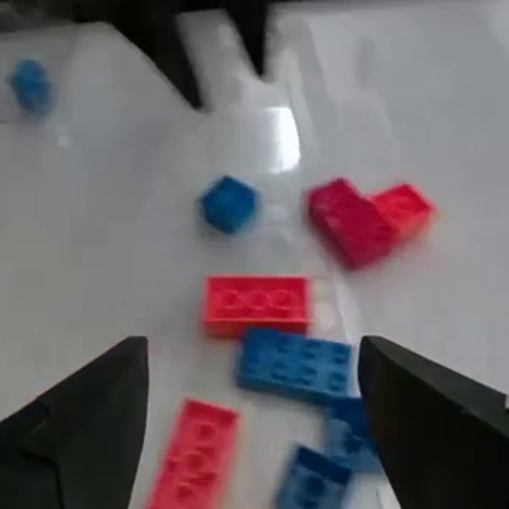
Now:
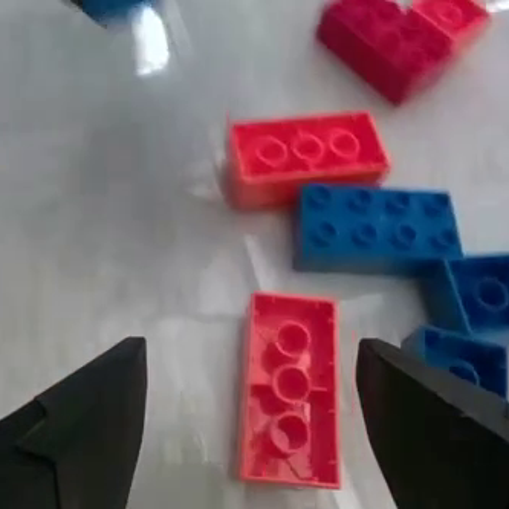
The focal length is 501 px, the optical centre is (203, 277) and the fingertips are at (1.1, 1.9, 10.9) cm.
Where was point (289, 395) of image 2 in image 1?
[193, 472]
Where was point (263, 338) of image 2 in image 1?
[184, 430]
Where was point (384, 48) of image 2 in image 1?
[341, 228]
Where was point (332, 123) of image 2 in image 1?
[277, 283]
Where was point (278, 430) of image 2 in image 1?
[182, 494]
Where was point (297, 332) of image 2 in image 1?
[208, 430]
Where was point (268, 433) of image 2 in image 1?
[175, 495]
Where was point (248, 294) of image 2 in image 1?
[183, 398]
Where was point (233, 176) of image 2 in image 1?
[202, 315]
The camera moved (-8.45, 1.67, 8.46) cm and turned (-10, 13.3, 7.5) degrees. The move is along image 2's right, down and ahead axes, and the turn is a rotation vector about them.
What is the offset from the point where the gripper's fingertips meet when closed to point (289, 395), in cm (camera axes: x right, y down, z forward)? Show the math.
Same point in image 1: (193, 472)
Lens distortion: small
With the camera's turn undone = (193, 472) rotated by (10, -13.3, -7.5) degrees = (97, 388)
Shift in x = 97 − 289 = -192 px
Pixels from centre = 97 − 203 = -106 px
Depth = (focal length × move right − pixels from centre × move ahead) ÷ shift = (501 × (-8.45) − (-106) × 8.46) ÷ (-192) = (-4233.45 − (-896.76)) ÷ (-192) = -3336.69 ÷ (-192) = 17.4 cm
Right of the camera = (x − centre x) × depth ÷ focal length = (289 − 203) × 17.4 ÷ 501 = 3.0 cm
Down from the camera = (y − centre y) × depth ÷ focal length = (395 − 277) × 17.4 ÷ 501 = 4.1 cm
Offset = (right, down, depth) − fingertips = (3.0, 4.1, 17.4) − (1.1, 1.9, 10.9) = (1.9, 2.2, 6.5) cm
Between the fingers? no
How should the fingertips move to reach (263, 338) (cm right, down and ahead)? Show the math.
Same point in image 1: (184, 430)
Lens distortion: small
With the camera's turn undone = (184, 430) rotated by (10, -13.3, -7.5) degrees = (82, 350)
Shift in x = 82 − 263 = -181 px
Pixels from centre = 82 − 203 = -121 px
Depth = (focal length × move right − pixels from centre × move ahead) ÷ shift = (501 × (-8.45) − (-121) × 8.46) ÷ (-181) = (-4233.45 − (-1023.66)) ÷ (-181) = -3209.79 ÷ (-181) = 17.7 cm
Right of the camera = (x − centre x) × depth ÷ focal length = (263 − 203) × 17.7 ÷ 501 = 2.1 cm
Down from the camera = (y − centre y) × depth ÷ focal length = (338 − 277) × 17.7 ÷ 501 = 2.2 cm
Offset = (right, down, depth) − fingertips = (2.1, 2.2, 17.7) − (1.1, 1.9, 10.9) = (1.0, 0.3, 6.8) cm
Between the fingers? no
